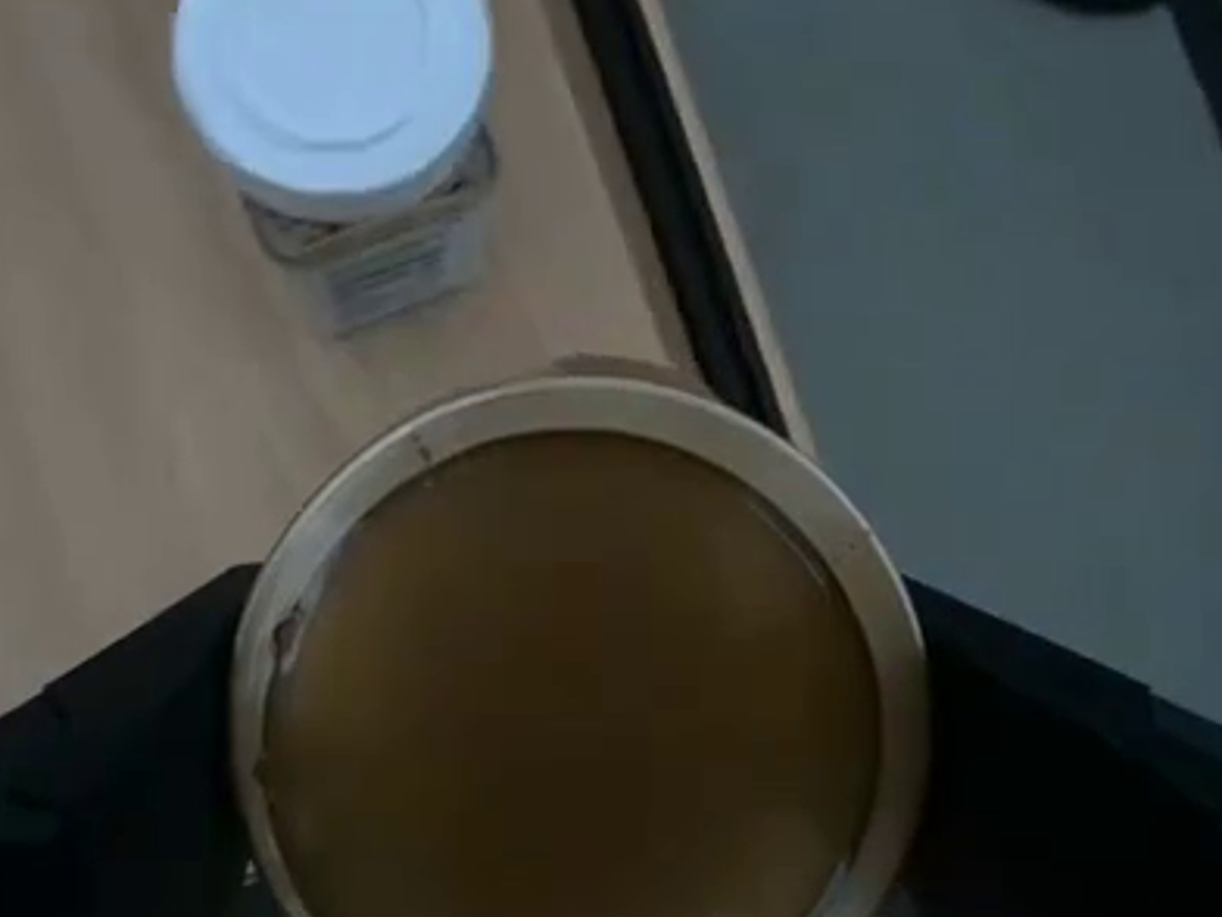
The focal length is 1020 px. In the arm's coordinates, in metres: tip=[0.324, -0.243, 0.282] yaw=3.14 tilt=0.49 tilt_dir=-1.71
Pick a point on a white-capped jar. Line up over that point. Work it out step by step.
White-capped jar: pixel (331, 17)
Going straight down, the gripper lands at: (561, 601)
Gap right in the picture ~ -0.027 m
Gap up in the picture ~ 0.080 m
Picture right, in the arm's axes = (cos(yaw), sin(yaw)) = (cos(3.14), sin(3.14)) = (-1.000, 0.002)
Picture up, in the arm's axes = (-sin(yaw), cos(yaw)) = (-0.002, -1.000)
Move = gap right * picture right + gap up * picture up = -0.027 * (-1.000, 0.002) + 0.080 * (-0.002, -1.000) = (0.027, -0.080) m
New position = tip + move = (0.324, -0.243) + (0.027, -0.080) = (0.351, -0.323) m
Length of the move = sqrt(0.027**2 + (-0.080)**2) = 0.084 m
Lined up to begin with (within 0.02 m)? 0.084 >= 0.02, so no
